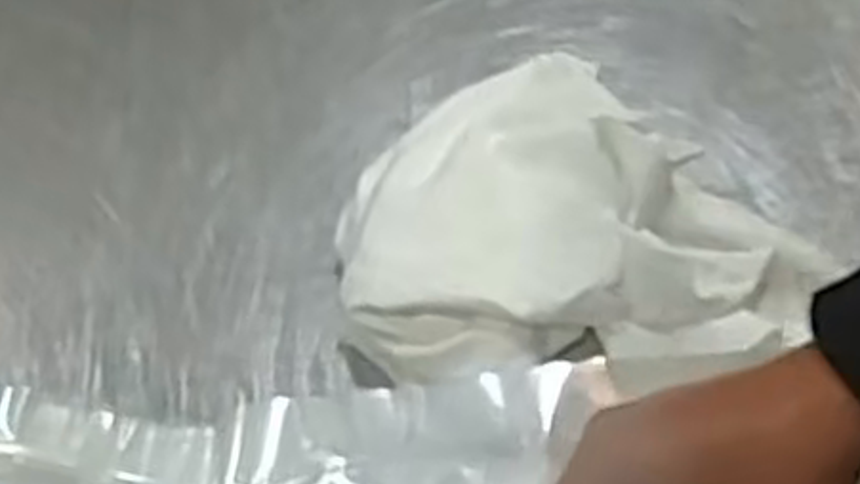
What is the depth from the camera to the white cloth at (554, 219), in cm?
57.2
